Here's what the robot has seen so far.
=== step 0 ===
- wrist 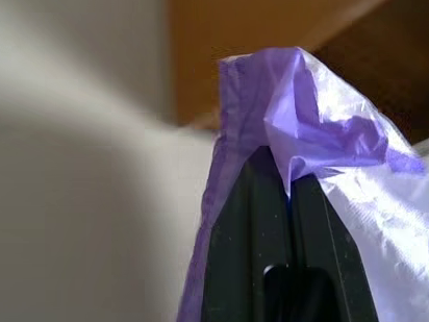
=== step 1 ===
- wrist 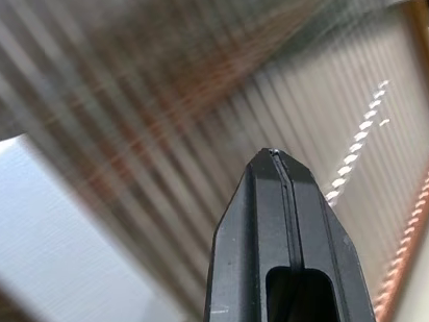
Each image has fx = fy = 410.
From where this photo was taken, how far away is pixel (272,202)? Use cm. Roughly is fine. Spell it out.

Eight centimetres

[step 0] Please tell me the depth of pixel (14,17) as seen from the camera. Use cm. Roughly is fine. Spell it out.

Nineteen centimetres

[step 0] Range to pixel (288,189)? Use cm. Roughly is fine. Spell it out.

Nine centimetres

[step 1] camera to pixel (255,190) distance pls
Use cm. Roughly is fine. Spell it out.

Nine centimetres

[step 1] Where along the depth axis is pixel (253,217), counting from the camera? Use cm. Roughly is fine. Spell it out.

Eight centimetres

